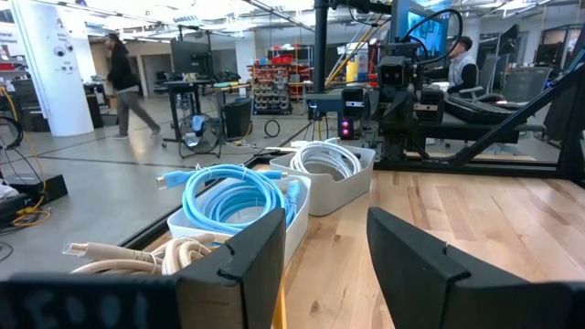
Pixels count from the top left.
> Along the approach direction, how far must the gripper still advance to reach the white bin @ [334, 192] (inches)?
Approximately 11.1 inches.
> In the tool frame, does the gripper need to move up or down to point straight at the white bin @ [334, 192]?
It's down.
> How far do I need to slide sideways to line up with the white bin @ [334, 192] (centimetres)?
Something like 4.3 centimetres to the right.
